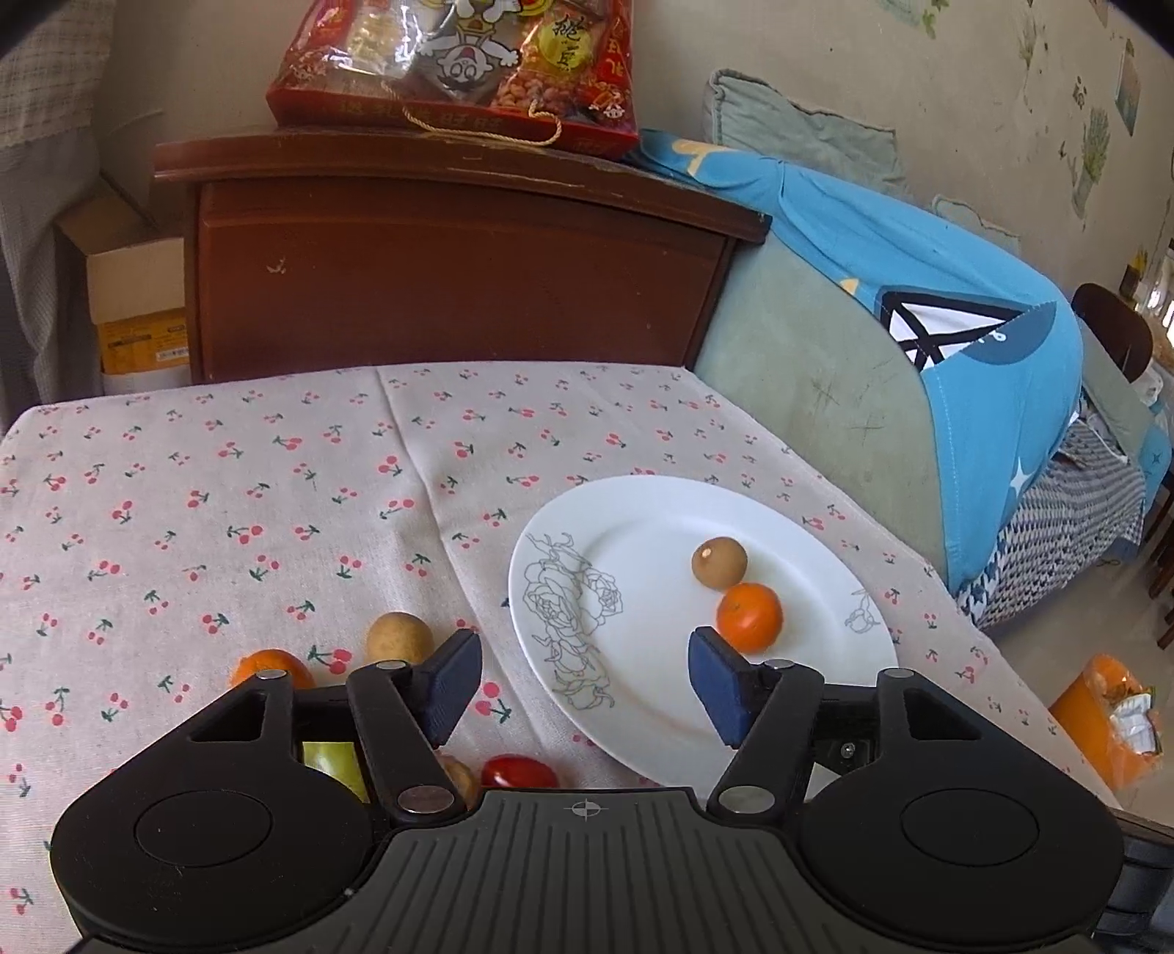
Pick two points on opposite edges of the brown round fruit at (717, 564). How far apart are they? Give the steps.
Real size ≈ 3.0 cm
Opposite edges: (694, 576), (745, 551)
Size in the image = √((745 - 694)² + (576 - 551)²) = 57 px
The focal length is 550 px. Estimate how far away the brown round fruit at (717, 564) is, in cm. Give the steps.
Depth = focal length × real size / size in the image = 550 × 3.0 / 57 = 28.9 cm
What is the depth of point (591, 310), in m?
0.443
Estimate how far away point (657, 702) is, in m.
0.216
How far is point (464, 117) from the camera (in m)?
0.451
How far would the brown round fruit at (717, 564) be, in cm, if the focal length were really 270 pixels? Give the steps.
Depth = focal length × real size / size in the image = 270 × 3.0 / 57 = 14.2 cm
